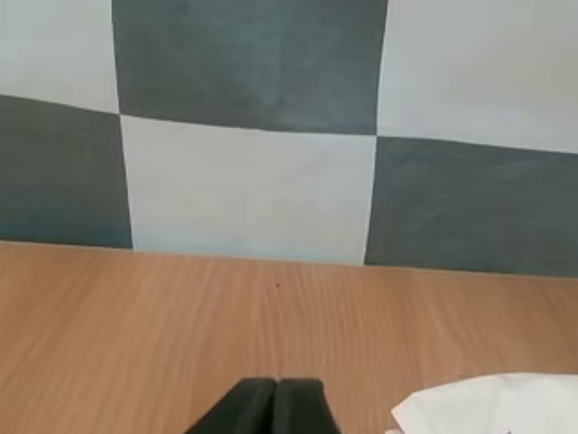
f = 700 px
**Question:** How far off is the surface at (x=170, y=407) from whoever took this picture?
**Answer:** 33.3 centimetres.

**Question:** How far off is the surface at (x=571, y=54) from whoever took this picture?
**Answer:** 37.8 centimetres.

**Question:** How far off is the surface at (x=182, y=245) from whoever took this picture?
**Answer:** 46.3 centimetres.

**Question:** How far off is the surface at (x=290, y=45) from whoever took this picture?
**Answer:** 39.9 centimetres.

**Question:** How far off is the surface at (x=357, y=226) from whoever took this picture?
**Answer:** 44.3 centimetres.

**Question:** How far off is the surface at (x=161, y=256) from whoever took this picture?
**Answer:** 45.3 centimetres.

